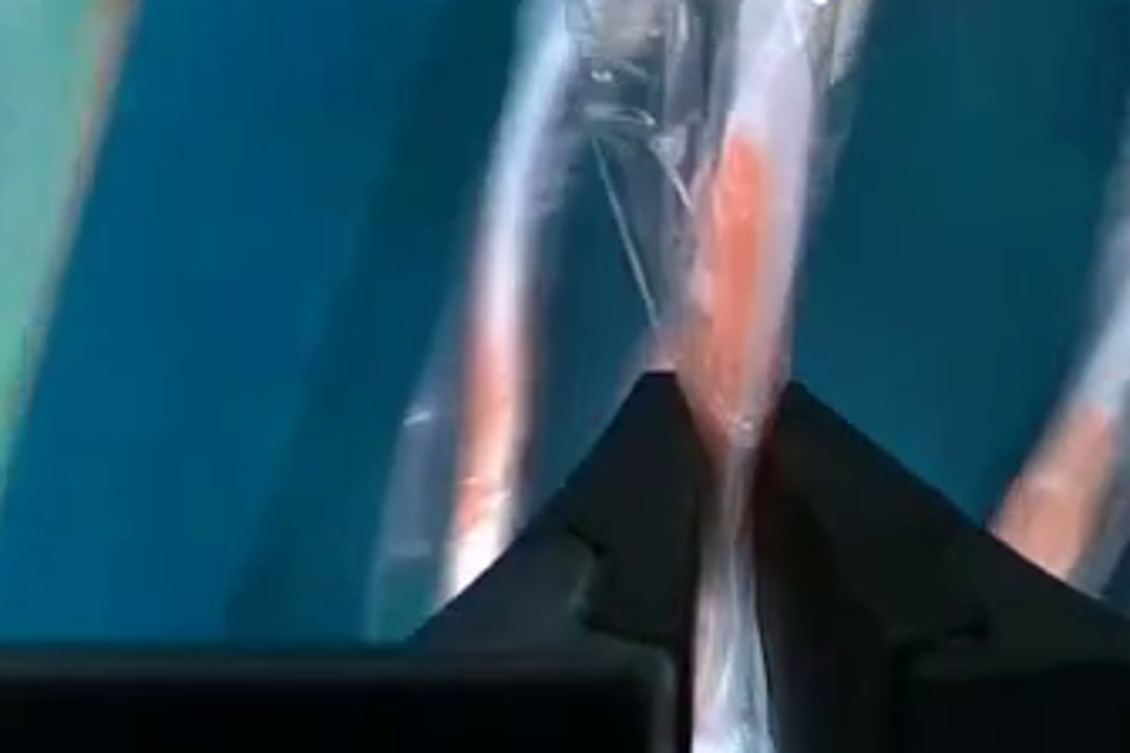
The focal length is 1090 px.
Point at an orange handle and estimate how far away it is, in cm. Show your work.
Position in the image: (1047, 519)
Opposite edges: (1030, 462), (1102, 505)
Size in the image = sqrt((1102 - 1030)^2 + (505 - 462)^2) = 84 px
True size: about 1.2 cm
Depth = focal length * true size / size in the image = 1090 * 1.2 / 84 = 15.6 cm
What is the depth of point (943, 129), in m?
0.157
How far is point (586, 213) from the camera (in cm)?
16.8
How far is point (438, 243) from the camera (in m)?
0.174
